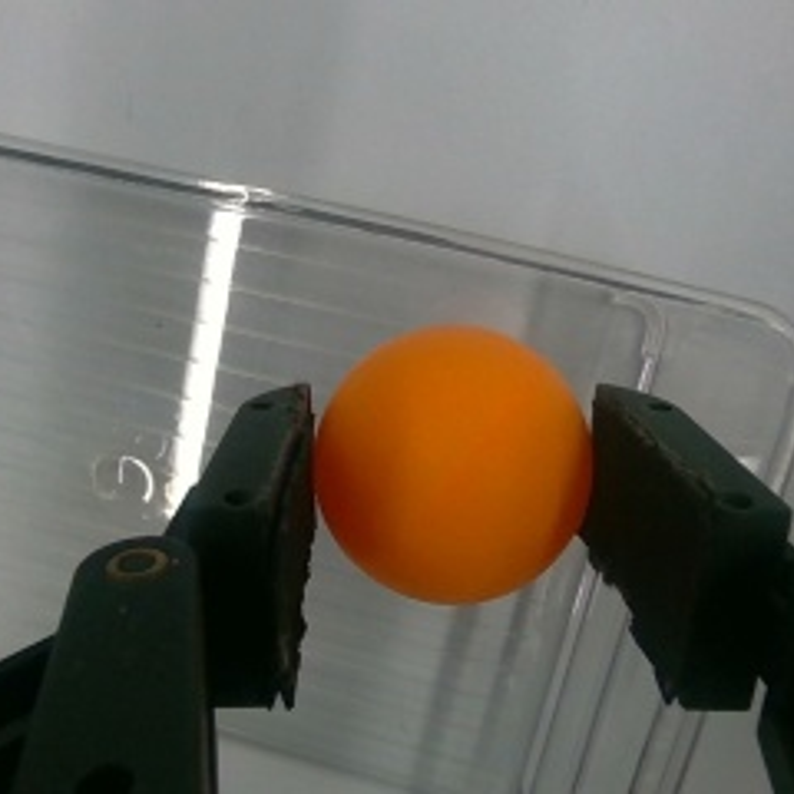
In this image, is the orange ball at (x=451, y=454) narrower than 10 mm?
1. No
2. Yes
1.
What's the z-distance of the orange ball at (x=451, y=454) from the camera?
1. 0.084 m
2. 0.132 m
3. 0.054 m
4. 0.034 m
1.
